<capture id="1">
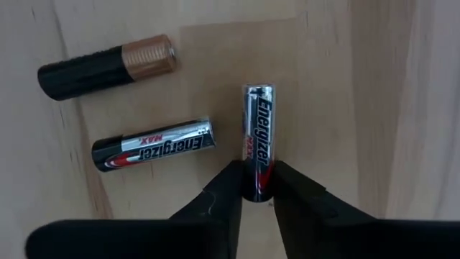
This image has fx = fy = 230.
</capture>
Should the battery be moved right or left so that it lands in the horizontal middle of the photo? right
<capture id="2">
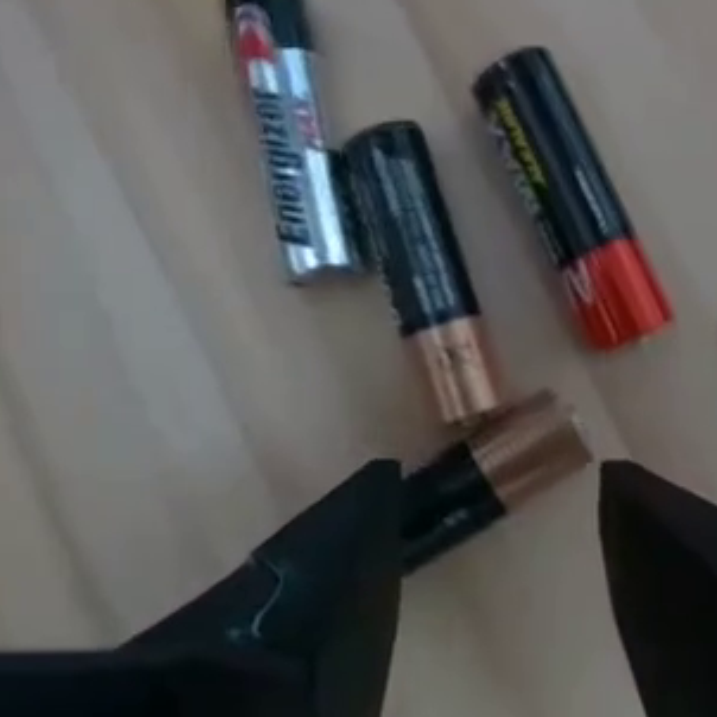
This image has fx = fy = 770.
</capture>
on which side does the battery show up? right
